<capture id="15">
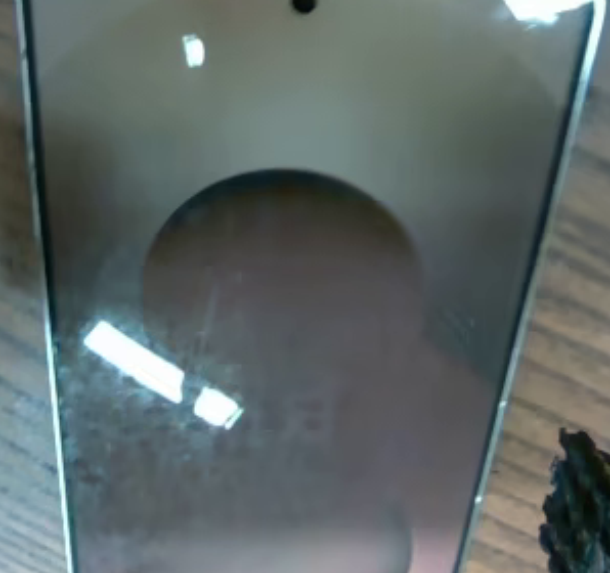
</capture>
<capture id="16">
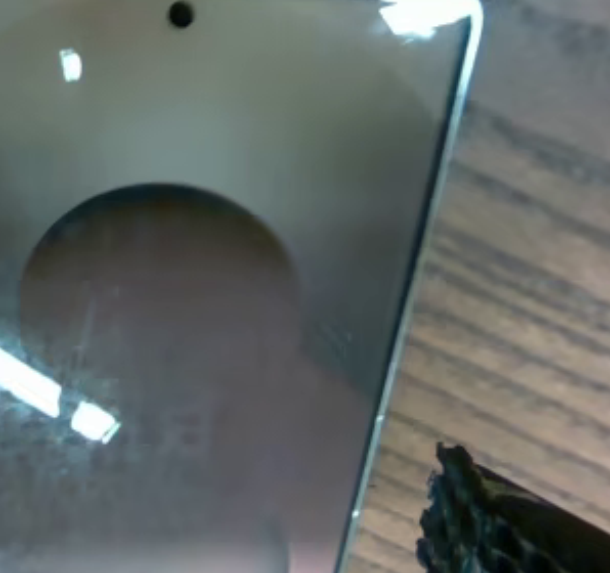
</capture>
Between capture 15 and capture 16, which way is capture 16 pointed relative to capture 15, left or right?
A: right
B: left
A
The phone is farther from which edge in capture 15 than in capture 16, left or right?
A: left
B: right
A
